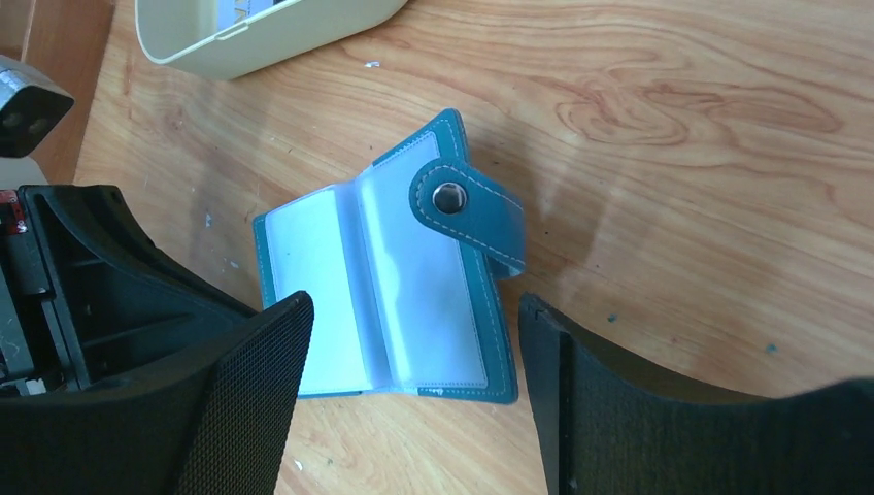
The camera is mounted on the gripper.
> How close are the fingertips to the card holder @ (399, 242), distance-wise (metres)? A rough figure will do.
Roughly 0.04 metres.
